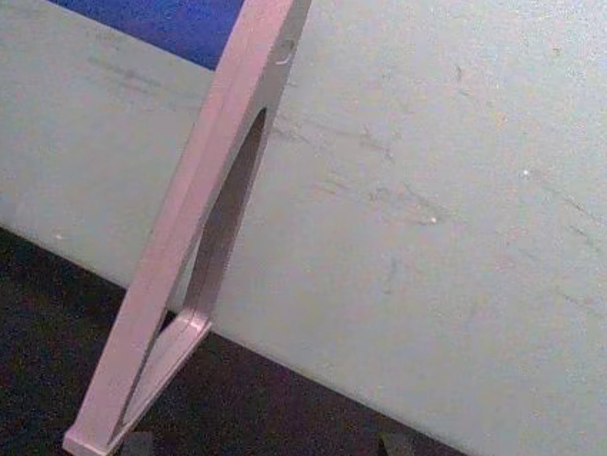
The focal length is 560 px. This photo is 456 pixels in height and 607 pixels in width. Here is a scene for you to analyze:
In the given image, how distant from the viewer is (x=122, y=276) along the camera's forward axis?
0.452m

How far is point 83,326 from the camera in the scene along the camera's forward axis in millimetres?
379

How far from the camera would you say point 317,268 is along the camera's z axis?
419 millimetres

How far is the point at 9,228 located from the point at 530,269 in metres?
0.409

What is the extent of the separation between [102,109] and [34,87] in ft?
0.190

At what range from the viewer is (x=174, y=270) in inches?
10.47

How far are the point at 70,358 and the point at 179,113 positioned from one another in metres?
0.188

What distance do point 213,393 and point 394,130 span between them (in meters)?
0.214

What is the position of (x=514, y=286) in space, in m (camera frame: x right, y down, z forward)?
(0.144, 0.041, 0.401)

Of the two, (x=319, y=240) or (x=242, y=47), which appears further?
(x=319, y=240)

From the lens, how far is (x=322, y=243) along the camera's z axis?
1.359 ft

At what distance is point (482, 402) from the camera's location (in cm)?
42.6

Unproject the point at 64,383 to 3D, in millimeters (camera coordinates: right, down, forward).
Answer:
(-144, 94, 321)

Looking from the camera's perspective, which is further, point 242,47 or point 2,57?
point 2,57

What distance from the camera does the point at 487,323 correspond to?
1.346ft

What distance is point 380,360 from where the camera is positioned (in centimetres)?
43.0

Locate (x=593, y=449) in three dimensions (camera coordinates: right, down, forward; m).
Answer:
(0.211, 0.163, 0.422)

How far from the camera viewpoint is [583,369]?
40.8cm

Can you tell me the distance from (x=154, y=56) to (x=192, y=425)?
25.5 centimetres

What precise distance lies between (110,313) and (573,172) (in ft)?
1.079
